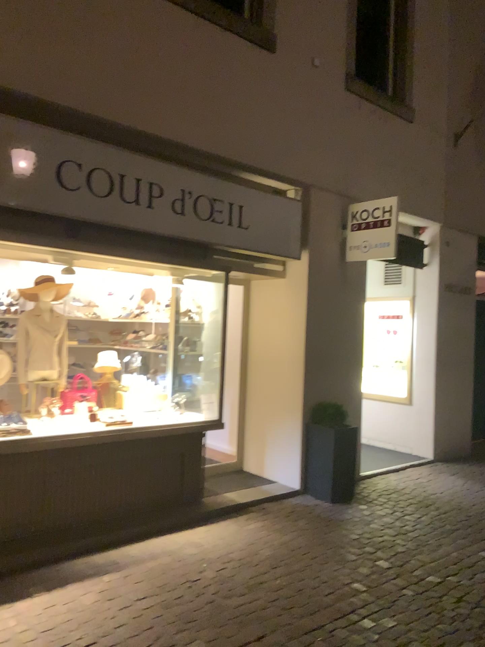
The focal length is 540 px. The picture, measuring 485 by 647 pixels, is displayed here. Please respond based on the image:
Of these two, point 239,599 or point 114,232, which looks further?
point 114,232

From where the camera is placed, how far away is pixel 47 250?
150 inches

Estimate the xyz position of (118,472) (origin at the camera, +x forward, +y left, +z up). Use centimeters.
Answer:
(442, 100, -128)

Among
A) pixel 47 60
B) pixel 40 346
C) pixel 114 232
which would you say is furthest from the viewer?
pixel 40 346

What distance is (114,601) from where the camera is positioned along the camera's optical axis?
3.19m

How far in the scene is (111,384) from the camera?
489 centimetres

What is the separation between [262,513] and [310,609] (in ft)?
4.83

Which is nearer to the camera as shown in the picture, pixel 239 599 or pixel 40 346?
pixel 239 599

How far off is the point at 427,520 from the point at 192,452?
2128 millimetres

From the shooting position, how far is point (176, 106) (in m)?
4.36

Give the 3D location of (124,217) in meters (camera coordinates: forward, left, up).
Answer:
(4.14, 0.90, 0.76)

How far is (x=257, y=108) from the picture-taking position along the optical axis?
16.0 ft

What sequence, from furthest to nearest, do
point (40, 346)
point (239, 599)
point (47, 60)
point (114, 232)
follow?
1. point (40, 346)
2. point (114, 232)
3. point (47, 60)
4. point (239, 599)

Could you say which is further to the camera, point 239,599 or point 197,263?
point 197,263

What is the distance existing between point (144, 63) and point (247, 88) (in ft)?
3.41

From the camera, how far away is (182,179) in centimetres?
450

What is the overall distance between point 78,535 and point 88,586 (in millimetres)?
650

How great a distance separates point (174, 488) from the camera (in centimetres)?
480

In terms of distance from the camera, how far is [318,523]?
4.53m

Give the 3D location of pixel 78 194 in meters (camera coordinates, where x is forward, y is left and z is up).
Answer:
(3.88, 1.17, 0.87)

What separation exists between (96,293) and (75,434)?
1.47m

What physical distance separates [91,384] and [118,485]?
3.03 feet

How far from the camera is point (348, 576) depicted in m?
3.65
